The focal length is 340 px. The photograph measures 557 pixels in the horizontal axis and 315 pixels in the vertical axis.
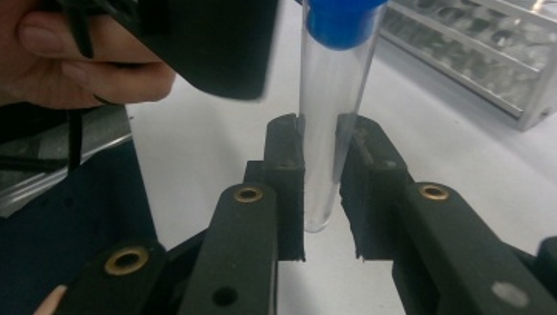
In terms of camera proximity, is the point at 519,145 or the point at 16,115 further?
the point at 16,115

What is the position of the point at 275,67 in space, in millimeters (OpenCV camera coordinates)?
(-2, -83, 306)

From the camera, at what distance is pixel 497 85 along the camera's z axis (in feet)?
0.69

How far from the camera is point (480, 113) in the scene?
0.23 metres

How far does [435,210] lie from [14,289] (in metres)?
0.29

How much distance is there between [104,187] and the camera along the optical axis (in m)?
0.29

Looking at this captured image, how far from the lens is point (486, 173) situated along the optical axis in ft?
0.64

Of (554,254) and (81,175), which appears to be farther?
(81,175)

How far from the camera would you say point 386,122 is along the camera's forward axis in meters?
0.24

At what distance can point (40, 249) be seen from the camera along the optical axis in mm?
261

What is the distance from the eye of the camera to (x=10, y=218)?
0.29 metres

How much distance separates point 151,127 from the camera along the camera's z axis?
11.34 inches

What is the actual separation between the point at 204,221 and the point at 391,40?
0.712 feet

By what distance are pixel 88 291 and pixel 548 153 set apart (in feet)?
0.79

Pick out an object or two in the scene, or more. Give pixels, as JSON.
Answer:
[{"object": "blue cap", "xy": [346, 2]}]

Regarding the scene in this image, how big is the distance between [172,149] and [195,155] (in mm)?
23

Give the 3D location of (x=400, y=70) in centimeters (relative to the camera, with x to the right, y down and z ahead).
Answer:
(10.1, -7.2, 26.9)

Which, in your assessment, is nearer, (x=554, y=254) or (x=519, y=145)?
(x=554, y=254)
